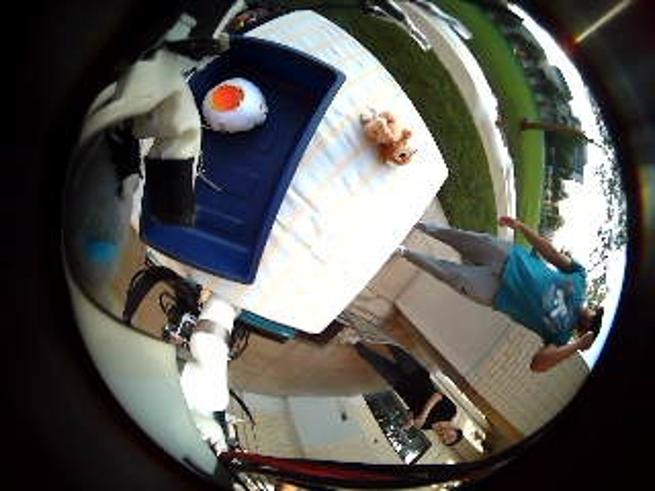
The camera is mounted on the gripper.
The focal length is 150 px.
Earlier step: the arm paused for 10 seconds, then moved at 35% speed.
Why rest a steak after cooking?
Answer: Resting helps the meat keep more of its juices when it is cut.
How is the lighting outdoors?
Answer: It is bright daylight, with the sky washed out to white.
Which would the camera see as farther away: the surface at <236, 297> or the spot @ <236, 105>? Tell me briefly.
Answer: Farther: the surface at <236, 297>
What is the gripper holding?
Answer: It doesn't appear to be holding anything.
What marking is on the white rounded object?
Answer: An orange-red patch
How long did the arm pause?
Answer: The arm paused for 10 seconds.
